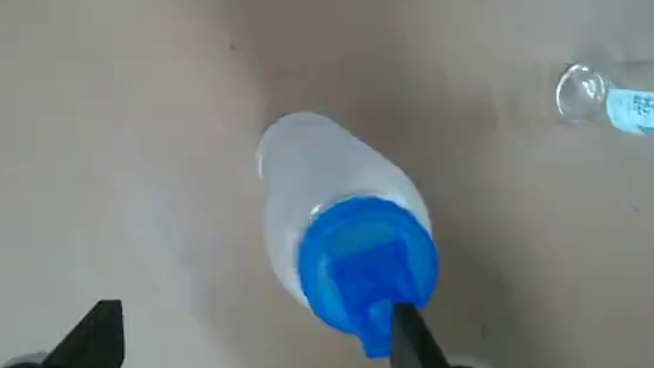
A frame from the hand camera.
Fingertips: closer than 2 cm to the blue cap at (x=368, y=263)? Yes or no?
no
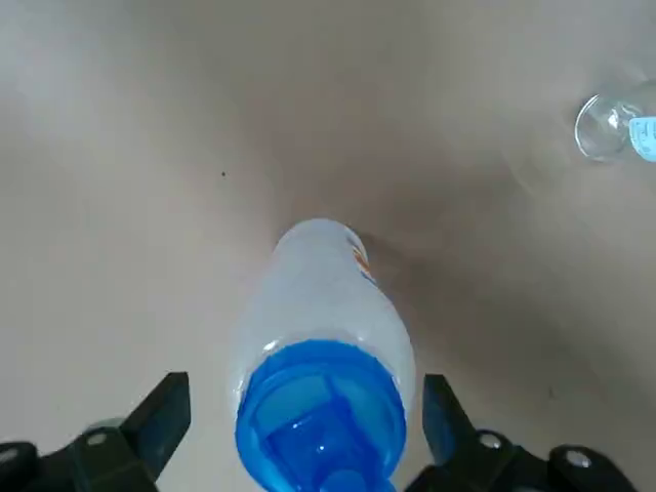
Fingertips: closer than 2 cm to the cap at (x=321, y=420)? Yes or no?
no
